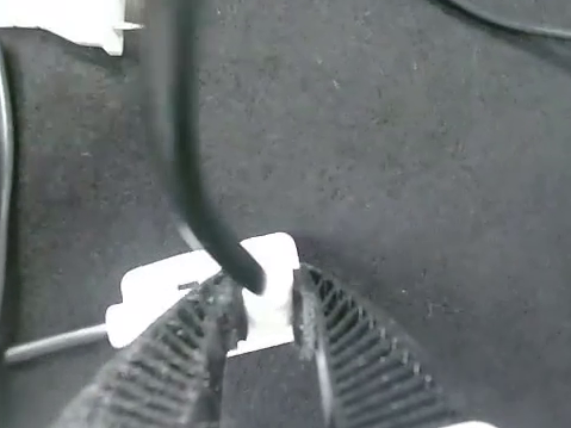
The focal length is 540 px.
### Is the white plastic connector @ (267, 291) more distant from the camera than 0.3 m? Answer yes or no.
no

### Please compute the straight-line distance between the white plastic connector @ (267, 291) and the spot at pixel (225, 68). (Unit: meters) Roughly is fine.
Best guess: 0.08 m.

### Distance of the spot at pixel (225, 68) from the lens in meters? Roughly is fine.
Approximately 0.17 m.

### Report the depth value at the spot at pixel (61, 183). (Unit: meters) Roughly is fine.
Approximately 0.17 m.

### Please report the distance between the lens and the spot at pixel (477, 329). (Unit: meters) Roughly is fine.
0.17 m.

### The spot at pixel (503, 414) is less than 0.1 m from camera, true? Answer yes or no.
no

